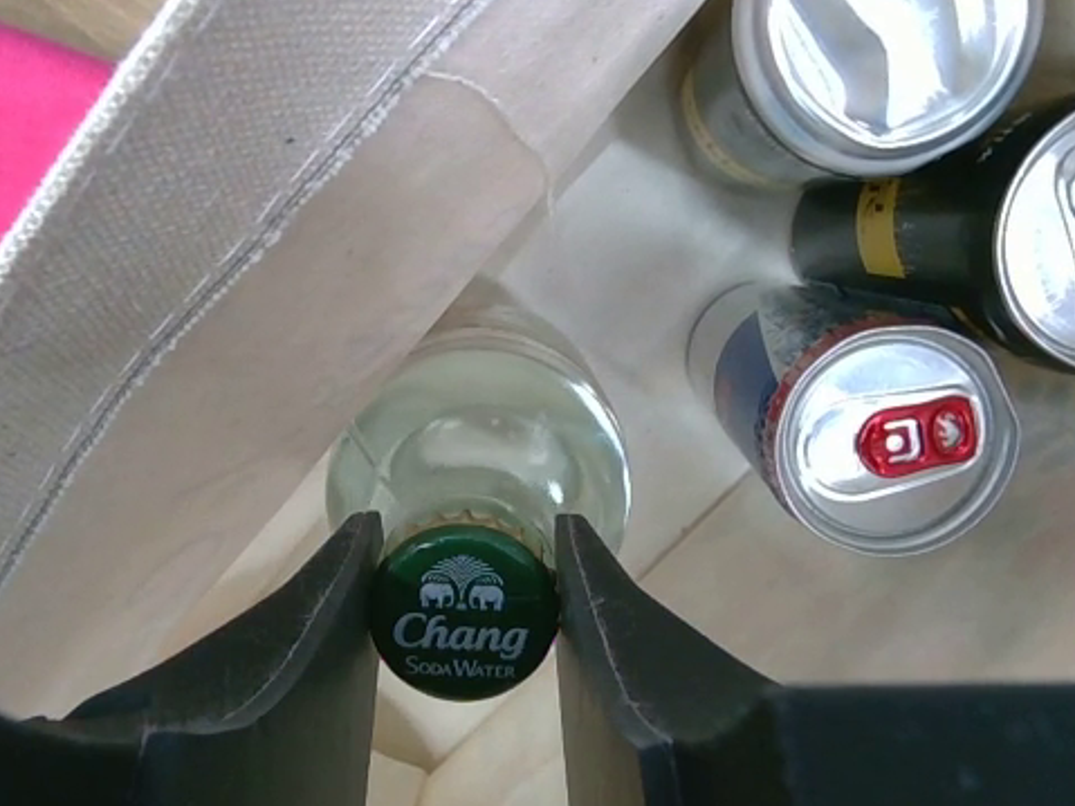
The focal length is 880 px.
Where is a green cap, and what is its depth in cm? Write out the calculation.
Location: (465, 600)
Endpoints: (371, 612), (557, 612)
Size in the image = 557 − 371 = 186 px
Physical size ≈ 2.1 cm
Depth = focal length × physical size ÷ size in the image = 880 × 2.1 ÷ 186 = 9.9 cm
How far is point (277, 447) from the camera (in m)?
0.146
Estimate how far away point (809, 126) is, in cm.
16.4
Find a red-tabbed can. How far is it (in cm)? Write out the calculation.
Location: (874, 420)
Endpoints: (771, 486), (937, 320)
Size in the image = √((937 − 771)² + (486 − 320)²) = 235 px
Physical size ≈ 4.9 cm
Depth = focal length × physical size ÷ size in the image = 880 × 4.9 ÷ 235 = 18.3 cm
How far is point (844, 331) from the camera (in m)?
0.189
